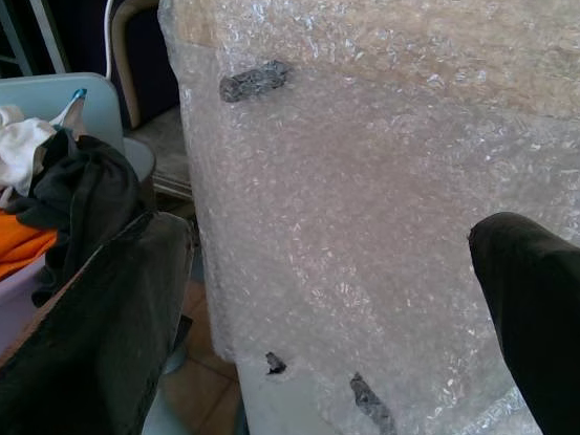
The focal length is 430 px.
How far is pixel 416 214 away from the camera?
0.243 m

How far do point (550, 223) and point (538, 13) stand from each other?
9.9cm

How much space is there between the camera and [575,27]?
173 mm

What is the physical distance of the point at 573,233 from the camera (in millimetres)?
206

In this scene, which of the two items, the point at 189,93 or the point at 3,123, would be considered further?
the point at 3,123

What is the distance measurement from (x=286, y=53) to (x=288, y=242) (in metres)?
0.127

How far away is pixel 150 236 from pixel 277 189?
0.679 ft

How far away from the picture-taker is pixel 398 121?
0.740ft

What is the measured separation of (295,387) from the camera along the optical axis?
15.78 inches

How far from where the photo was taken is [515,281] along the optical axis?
0.083 m

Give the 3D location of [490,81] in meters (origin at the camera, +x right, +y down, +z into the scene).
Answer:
(0.094, -0.064, 0.195)

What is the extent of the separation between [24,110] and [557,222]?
65.9 centimetres

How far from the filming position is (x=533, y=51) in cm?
18.2

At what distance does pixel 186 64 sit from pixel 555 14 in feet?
0.711

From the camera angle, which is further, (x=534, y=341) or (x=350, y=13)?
(x=350, y=13)

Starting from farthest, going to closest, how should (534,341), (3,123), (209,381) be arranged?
1. (209,381)
2. (3,123)
3. (534,341)

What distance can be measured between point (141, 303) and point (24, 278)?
39.0cm

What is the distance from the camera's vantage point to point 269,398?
53.5 cm

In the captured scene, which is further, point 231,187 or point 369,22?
point 231,187

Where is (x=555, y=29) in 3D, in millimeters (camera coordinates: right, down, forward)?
(114, -80, 176)

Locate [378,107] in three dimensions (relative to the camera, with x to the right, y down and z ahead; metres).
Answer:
(0.048, -0.060, 0.228)

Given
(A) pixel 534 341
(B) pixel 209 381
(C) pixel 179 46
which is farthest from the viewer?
(B) pixel 209 381

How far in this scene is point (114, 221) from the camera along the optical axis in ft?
1.445
